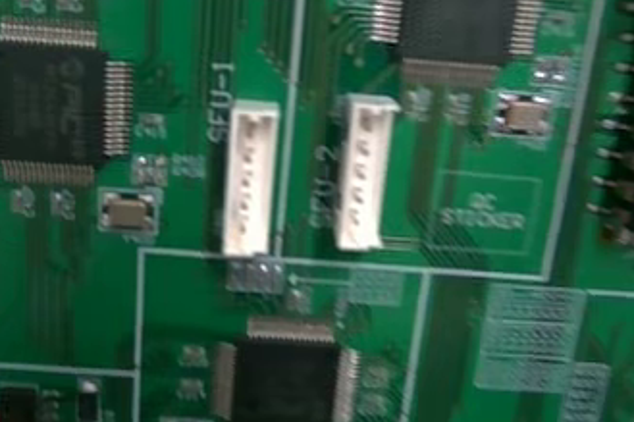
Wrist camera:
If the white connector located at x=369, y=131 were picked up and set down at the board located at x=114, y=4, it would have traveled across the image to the left.
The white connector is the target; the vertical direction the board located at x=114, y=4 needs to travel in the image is down.
